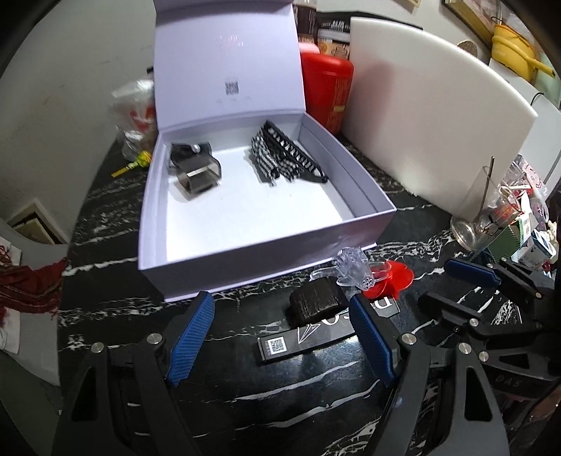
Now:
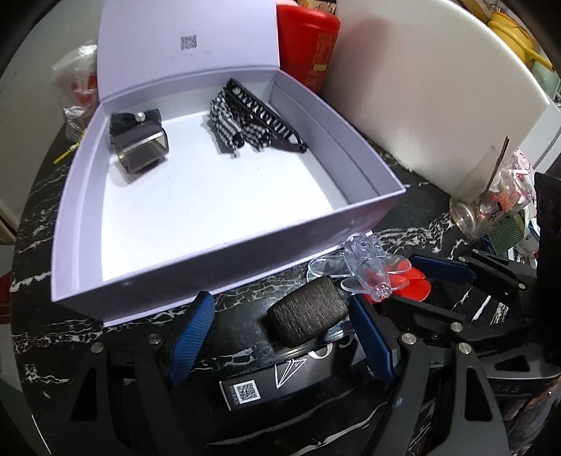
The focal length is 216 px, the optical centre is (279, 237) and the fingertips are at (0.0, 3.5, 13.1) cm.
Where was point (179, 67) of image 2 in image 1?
[225, 109]
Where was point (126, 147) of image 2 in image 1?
[189, 172]
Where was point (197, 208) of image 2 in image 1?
[244, 222]
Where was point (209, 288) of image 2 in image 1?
[253, 276]
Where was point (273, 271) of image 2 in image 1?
[300, 268]
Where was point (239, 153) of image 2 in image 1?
[276, 183]
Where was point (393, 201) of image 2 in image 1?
[387, 218]
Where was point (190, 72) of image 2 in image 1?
[234, 114]
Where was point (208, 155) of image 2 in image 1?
[250, 183]
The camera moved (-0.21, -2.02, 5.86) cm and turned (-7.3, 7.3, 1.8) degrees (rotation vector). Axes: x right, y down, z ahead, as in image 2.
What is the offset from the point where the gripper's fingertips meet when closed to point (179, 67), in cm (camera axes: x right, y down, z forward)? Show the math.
Same point in image 1: (225, 109)
Lens distortion: too large to triangulate
Estimated depth: about 16.4 cm
Right of the camera: about -11.1 cm
Down from the camera: about -18.9 cm
Offset = (right, down, depth) - fingertips = (-11.1, -18.9, 16.4) - (0.0, 3.5, 13.1) = (-11.1, -22.4, 3.3) cm
If I closed now, would that point be between the fingertips? no
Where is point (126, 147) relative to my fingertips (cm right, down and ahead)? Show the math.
Same point in image 1: (189, 172)
Lens distortion: too large to triangulate
Estimated depth: about 13.6 cm
Right of the camera: about -12.9 cm
Down from the camera: about -7.6 cm
Offset = (right, down, depth) - fingertips = (-12.9, -7.6, 13.6) - (0.0, 3.5, 13.1) = (-12.9, -11.1, 0.5) cm
If I closed now, would that point be between the fingertips? no
